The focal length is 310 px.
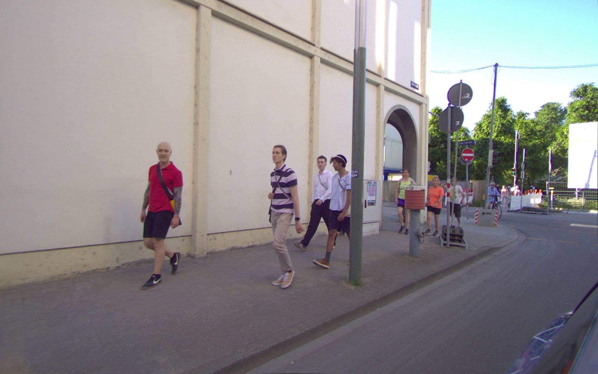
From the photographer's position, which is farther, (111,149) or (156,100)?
(156,100)

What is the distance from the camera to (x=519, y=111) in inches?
1442

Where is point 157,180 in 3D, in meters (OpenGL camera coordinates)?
(-1.80, 0.04, -4.05)

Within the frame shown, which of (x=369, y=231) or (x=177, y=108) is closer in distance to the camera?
(x=177, y=108)

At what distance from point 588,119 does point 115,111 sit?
34.8 meters

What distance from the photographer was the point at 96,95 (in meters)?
4.25

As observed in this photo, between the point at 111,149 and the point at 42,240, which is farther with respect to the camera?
the point at 111,149

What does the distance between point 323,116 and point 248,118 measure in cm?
216

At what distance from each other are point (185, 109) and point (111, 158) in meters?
1.36

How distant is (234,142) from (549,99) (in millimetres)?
83105

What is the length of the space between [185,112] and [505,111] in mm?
35211

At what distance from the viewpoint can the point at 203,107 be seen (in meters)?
5.21

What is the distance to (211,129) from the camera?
545cm

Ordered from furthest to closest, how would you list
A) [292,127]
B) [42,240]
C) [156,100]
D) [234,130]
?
[292,127] → [234,130] → [156,100] → [42,240]

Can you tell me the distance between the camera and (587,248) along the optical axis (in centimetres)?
756

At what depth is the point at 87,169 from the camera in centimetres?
419

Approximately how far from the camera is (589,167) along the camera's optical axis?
2336cm

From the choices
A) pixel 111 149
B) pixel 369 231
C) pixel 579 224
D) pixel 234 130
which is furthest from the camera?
pixel 579 224

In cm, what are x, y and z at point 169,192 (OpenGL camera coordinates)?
(-164, -12, -404)

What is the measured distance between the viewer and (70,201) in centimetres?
407

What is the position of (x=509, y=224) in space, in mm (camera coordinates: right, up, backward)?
(8481, -1553, -12246)

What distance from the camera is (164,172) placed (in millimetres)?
4063

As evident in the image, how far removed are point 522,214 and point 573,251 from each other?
10.4m
